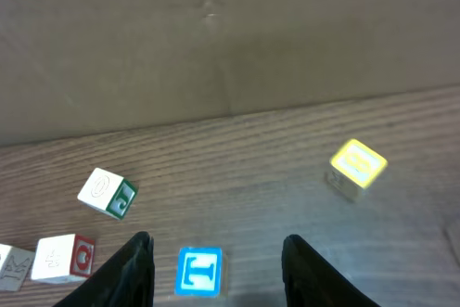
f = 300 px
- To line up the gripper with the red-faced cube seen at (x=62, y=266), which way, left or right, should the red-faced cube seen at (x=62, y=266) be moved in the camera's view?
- right
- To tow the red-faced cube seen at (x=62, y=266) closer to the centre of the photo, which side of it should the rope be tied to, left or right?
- right
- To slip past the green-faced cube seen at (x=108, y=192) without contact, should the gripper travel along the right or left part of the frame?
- right
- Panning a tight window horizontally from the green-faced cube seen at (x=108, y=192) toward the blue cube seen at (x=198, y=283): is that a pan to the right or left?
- right
